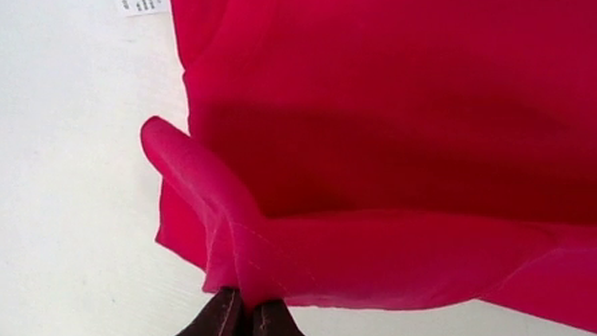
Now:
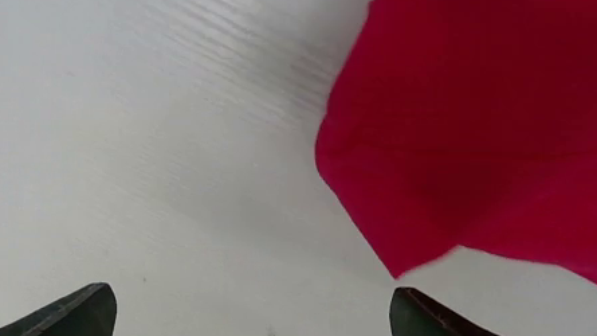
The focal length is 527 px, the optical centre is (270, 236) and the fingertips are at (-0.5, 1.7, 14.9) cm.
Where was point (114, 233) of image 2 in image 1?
[85, 264]
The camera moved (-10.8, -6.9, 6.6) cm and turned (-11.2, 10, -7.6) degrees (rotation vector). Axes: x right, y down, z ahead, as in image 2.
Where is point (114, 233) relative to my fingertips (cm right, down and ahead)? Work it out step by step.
Same point in image 1: (85, 264)
Lens distortion: small
Corrected for the turn = (85, 264) rotated by (11.2, -10, 7.6) degrees = (-25, 125)
Disparity in x = -25 - 114 = -139 px
Pixels from centre = -25 - 270 = -295 px
Depth = (focal length × move right - pixels from centre × move ahead) / disparity = (527 × (-10.8) - (-295) × 6.6) / (-139) = (-5691.6 - (-1947)) / (-139) = -3744.6 / (-139) = 26.9 cm
Right of the camera = (x - centre x) × depth / focal length = (114 - 270) × 26.9 / 527 = -8.0 cm
Down from the camera = (y - centre y) × depth / focal length = (233 - 236) × 26.9 / 527 = -0.2 cm
Offset = (right, down, depth) - fingertips = (-8.0, -0.2, 26.9) - (-0.5, 1.7, 14.9) = (-7.5, -1.9, 12.0) cm
Between the fingers? no
